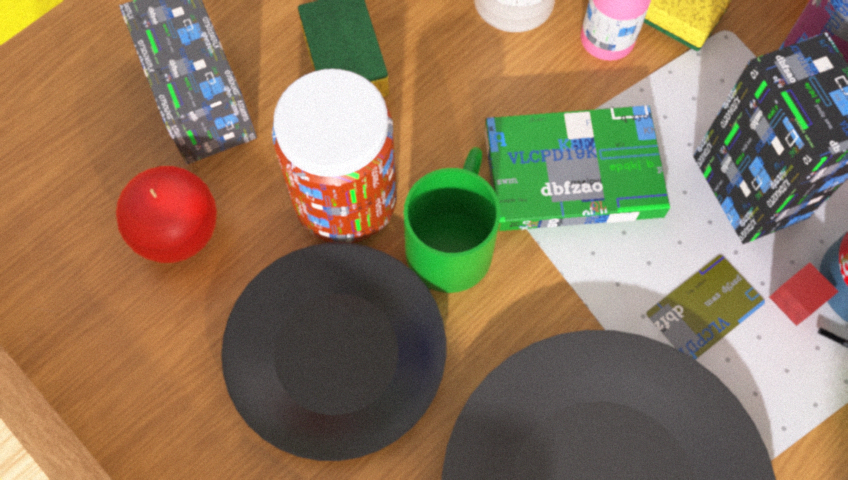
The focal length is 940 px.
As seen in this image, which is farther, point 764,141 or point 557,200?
point 557,200

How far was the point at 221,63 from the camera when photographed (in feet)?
2.530

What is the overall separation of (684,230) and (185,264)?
42.1 cm

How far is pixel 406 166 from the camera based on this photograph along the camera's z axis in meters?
0.821

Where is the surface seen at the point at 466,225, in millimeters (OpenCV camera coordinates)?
(36, -12, 797)

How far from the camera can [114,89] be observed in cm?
84.9

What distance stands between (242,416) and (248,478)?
0.049m

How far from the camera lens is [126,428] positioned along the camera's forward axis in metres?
0.737

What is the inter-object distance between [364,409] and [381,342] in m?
0.056

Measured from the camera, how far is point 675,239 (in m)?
0.795

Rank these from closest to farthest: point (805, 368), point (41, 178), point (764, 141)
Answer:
point (764, 141) < point (805, 368) < point (41, 178)

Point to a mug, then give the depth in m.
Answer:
[451,226], 0.796 m

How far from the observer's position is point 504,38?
34.24 inches

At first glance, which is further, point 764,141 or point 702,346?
point 702,346

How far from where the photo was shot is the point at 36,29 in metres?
0.873

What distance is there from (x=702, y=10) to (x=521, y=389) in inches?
15.13

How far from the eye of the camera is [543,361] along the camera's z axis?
73.7cm

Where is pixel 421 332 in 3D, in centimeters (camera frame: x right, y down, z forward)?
(-0.2, 7.4, 75.2)

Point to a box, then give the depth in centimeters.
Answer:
[576,168], 79.4 centimeters
